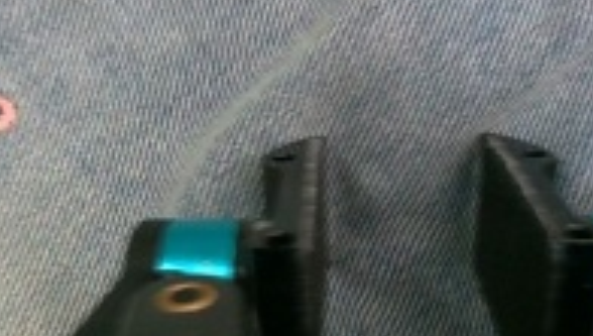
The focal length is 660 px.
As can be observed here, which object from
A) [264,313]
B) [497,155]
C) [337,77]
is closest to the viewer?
[264,313]

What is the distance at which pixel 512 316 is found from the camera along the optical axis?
0.094 meters

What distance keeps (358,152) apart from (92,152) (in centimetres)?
5.5

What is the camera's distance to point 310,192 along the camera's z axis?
95mm

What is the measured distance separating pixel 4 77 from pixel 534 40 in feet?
0.353

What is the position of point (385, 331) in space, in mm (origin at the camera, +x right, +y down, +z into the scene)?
(18, 32, 128)

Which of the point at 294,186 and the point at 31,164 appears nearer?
the point at 294,186

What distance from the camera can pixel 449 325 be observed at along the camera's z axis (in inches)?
4.95

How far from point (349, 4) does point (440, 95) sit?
2.4 centimetres

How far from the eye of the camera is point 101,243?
14.1 centimetres

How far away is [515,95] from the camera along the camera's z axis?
0.399 feet

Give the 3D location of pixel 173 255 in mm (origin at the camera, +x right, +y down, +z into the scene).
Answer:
(-16, 12, 86)

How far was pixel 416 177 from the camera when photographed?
0.418 ft

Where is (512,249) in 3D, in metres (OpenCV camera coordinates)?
(0.032, 0.012, 0.095)

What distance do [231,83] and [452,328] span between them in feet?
0.214

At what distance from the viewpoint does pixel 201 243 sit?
0.286 ft

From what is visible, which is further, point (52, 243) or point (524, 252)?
point (52, 243)

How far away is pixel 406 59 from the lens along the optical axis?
124mm

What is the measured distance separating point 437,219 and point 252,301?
0.181 feet

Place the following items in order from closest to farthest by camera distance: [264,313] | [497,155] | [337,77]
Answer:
[264,313]
[497,155]
[337,77]

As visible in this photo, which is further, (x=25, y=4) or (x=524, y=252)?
(x=25, y=4)

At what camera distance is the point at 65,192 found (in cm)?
14.1
